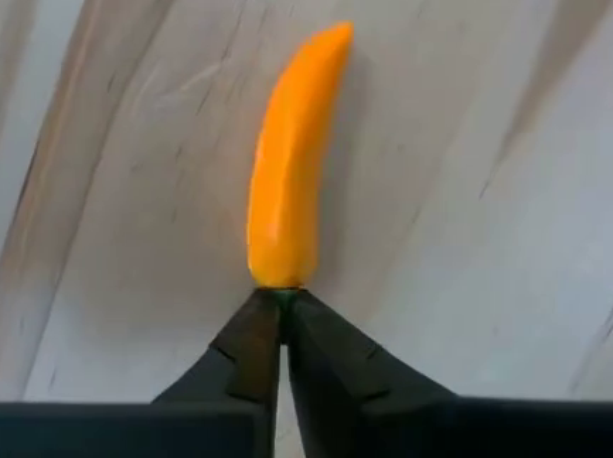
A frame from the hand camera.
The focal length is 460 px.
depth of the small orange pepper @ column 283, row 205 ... 89 mm
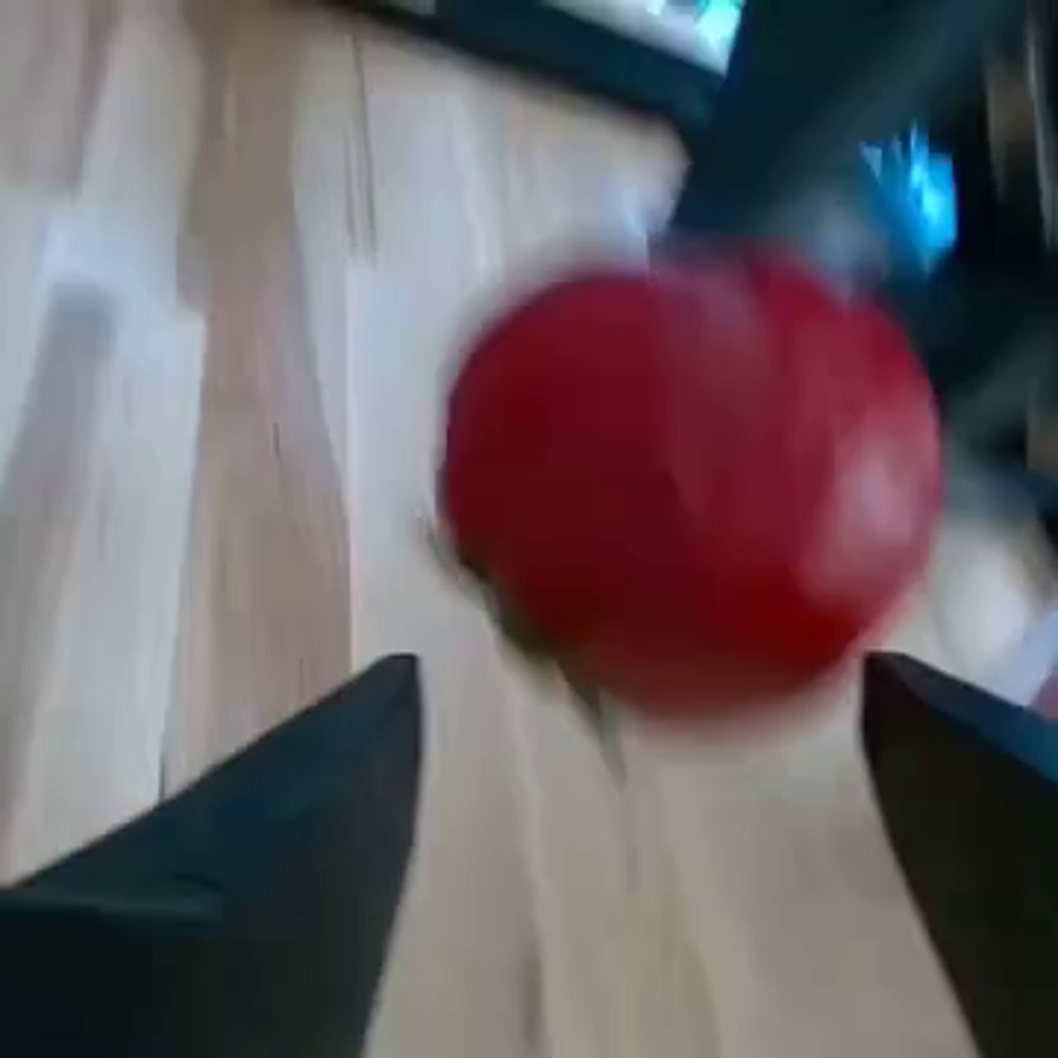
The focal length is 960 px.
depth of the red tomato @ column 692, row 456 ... 97 mm
